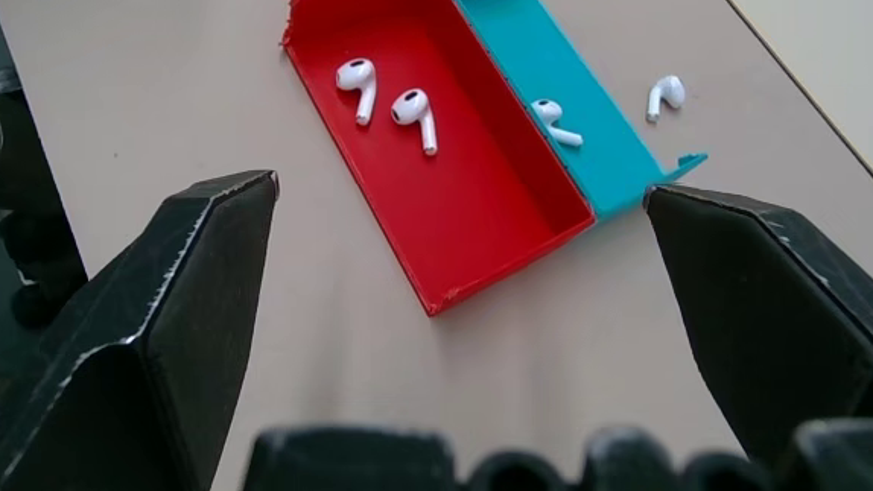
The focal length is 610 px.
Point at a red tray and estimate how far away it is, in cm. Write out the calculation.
Pixel: (476, 175)
Edges: (348, 163), (504, 79)
Apparent size = sqrt((504 - 348)^2 + (163 - 79)^2) = 177 px
Real size ≈ 7.9 cm
Distance from the camera = focal length * real size / apparent size = 610 * 7.9 / 177 = 27.2 cm
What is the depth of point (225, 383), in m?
0.076
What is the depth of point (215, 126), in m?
0.257
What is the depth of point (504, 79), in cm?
26.9
